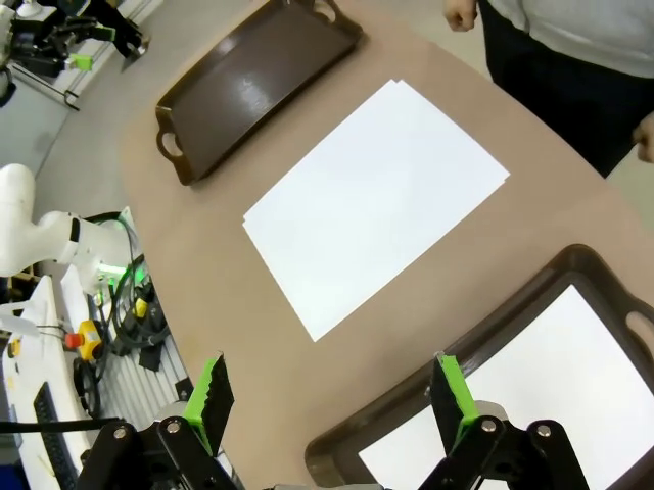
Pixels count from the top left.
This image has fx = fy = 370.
Operator: What is the Euclidean distance between the spot at (352,23) and the spot at (154,371), in cm? Just the number.
Robot: 77.9
Operator: Depth to the spot at (98,280), please. In cm, please. Just the number.
Robot: 77.2
Operator: how far away is the spot at (349,323) from the camera in this shot
In cm, please. Just the number.
Robot: 42.6
Operator: how far apart the spot at (243,98) and the spot at (349,323)
In cm, please. Just the number.
Robot: 43.0
Operator: how far is it the spot at (98,280) to the spot at (235,452)
In cm, please. Just the number.
Robot: 58.0
